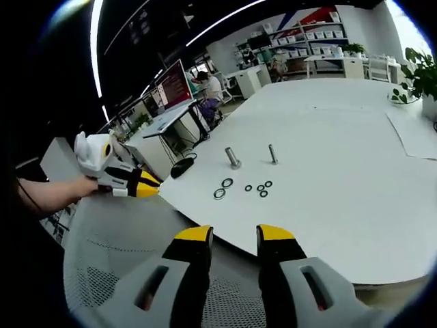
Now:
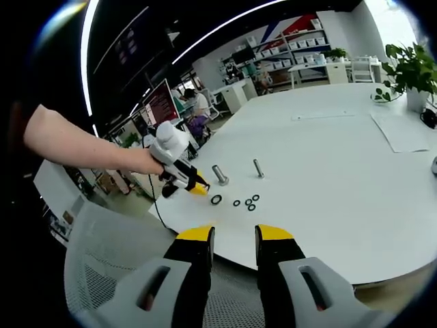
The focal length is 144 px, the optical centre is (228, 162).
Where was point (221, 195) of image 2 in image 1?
[233, 178]
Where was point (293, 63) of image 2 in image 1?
[310, 53]
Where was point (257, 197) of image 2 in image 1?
[270, 183]
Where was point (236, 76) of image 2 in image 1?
[251, 62]
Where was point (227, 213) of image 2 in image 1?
[238, 198]
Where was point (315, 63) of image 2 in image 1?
[331, 56]
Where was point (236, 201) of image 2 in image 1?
[248, 186]
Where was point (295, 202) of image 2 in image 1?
[308, 192]
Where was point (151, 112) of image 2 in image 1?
[163, 92]
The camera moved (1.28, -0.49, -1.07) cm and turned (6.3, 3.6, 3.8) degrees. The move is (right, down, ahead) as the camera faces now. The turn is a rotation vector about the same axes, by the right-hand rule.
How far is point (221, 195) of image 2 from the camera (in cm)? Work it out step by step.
Same point in image 1: (233, 178)
Lens distortion: small
With the camera's turn undone = (233, 178) rotated by (-6.3, -3.6, -3.8) degrees = (226, 194)
Parallax in x = 226 - 221 = 5 px, too small to triangulate
Depth by eye ≈ 40.3 cm
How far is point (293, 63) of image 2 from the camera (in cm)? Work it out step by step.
Same point in image 1: (310, 53)
Lens distortion: too large to triangulate
Depth by eye ≈ 431.5 cm
